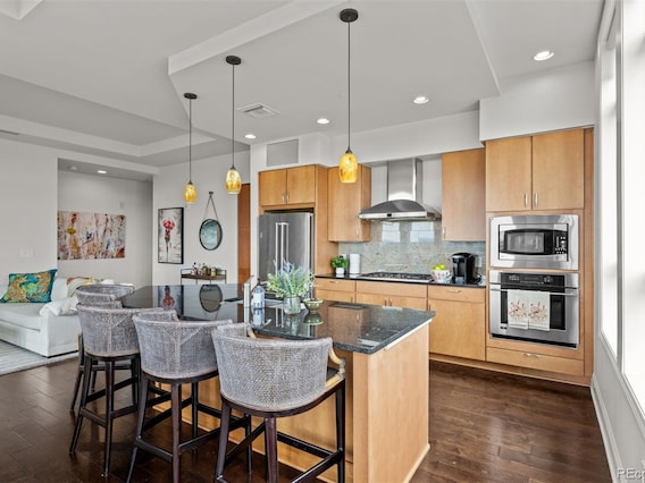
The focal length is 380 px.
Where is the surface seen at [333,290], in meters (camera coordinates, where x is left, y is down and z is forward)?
(-0.14, 0.61, 4.75)

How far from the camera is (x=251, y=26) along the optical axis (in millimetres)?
2592

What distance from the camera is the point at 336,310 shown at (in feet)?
8.25

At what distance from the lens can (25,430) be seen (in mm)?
2686

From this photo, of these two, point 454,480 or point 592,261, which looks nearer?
point 454,480

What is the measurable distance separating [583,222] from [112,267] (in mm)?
7808

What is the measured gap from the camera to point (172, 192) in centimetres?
739

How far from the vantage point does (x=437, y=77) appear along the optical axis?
3.21 meters

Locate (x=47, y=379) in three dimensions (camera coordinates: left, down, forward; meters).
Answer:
(2.61, 1.31, 3.66)

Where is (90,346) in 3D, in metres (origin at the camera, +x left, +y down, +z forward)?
(1.41, 0.64, 2.33)

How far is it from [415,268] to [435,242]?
42 centimetres

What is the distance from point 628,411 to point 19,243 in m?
7.28

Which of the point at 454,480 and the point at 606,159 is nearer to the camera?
the point at 454,480

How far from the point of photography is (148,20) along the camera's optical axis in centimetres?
258

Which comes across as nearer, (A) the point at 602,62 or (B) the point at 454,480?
(B) the point at 454,480

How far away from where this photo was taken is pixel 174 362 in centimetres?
195

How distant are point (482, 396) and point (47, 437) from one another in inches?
129

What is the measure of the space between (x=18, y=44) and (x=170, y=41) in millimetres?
1096

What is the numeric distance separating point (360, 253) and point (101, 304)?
3.30 meters

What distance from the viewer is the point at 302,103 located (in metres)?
3.80

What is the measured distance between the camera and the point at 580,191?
3.34 m

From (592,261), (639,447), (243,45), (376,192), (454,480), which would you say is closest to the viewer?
(639,447)

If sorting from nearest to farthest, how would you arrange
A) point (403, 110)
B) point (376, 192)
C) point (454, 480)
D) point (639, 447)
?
point (639, 447), point (454, 480), point (403, 110), point (376, 192)
